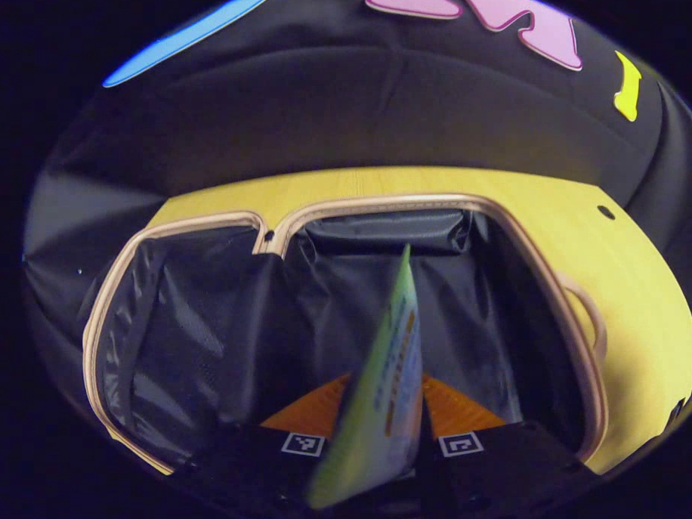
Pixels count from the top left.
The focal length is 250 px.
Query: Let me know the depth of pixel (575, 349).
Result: It's 92 millimeters away.
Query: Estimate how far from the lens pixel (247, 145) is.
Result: The depth is 320 millimeters.
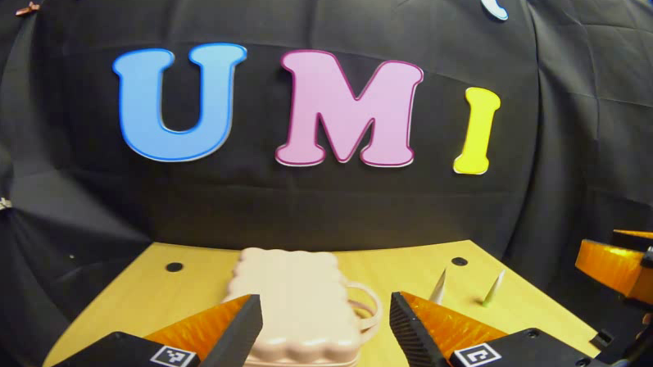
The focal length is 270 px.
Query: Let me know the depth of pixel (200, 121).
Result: It's 538 millimeters away.
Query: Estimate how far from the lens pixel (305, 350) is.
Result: The depth is 275 millimeters.
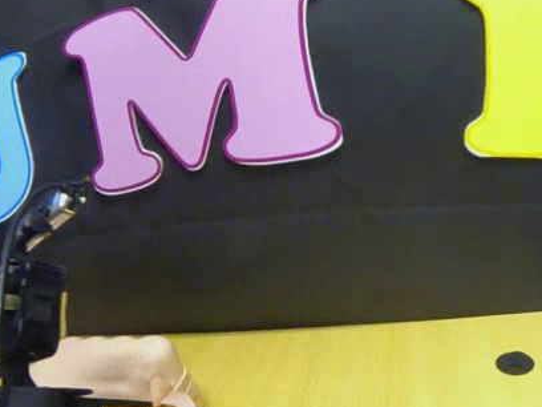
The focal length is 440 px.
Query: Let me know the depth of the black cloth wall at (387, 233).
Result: It's 577 millimeters away.
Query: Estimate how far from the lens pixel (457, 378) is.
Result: The depth is 477 millimeters.
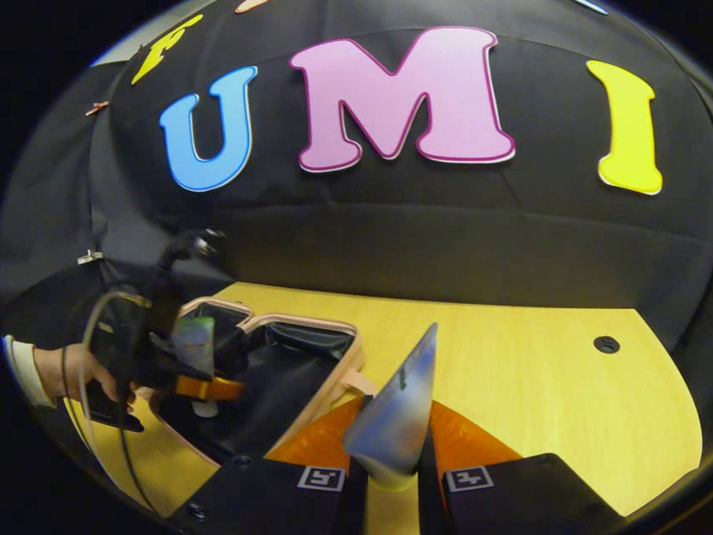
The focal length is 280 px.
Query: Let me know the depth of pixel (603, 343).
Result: It's 316 millimeters away.
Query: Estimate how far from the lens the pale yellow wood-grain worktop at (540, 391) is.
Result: The depth is 279 millimeters.
